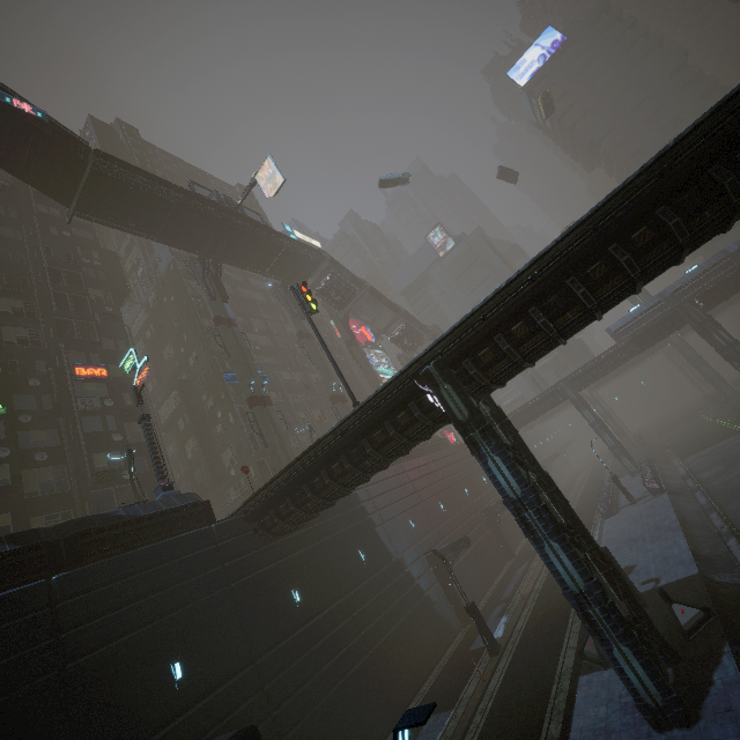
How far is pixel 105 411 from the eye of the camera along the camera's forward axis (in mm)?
27547

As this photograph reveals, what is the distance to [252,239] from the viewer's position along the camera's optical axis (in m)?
38.0

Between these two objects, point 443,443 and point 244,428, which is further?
point 443,443

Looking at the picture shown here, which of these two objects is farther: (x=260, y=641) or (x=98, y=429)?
(x=98, y=429)

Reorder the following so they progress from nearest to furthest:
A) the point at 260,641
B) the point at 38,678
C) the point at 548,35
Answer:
1. the point at 38,678
2. the point at 260,641
3. the point at 548,35

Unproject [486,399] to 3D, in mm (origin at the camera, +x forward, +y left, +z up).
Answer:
(14898, -4679, -1187)

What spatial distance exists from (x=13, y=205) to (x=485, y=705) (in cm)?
5227

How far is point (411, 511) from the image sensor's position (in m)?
29.5

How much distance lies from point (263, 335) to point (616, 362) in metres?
42.3

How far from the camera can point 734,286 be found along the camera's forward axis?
3488cm

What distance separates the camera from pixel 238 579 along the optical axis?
56.2 feet

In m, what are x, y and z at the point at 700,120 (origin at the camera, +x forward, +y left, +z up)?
(8.89, -7.93, 5.99)

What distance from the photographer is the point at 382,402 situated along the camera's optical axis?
47.9 feet

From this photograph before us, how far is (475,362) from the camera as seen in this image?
501 inches

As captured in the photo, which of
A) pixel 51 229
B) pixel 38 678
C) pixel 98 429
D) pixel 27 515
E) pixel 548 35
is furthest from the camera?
pixel 548 35

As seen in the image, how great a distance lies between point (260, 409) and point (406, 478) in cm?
1360

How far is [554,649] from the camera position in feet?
54.0

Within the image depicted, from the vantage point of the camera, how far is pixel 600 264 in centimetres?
1077

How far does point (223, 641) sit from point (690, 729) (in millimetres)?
15488

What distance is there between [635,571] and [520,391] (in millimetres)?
51970

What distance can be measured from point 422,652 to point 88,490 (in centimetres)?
2296

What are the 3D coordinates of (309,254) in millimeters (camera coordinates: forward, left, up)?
(44000, 7219, 13681)

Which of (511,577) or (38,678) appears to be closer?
(38,678)
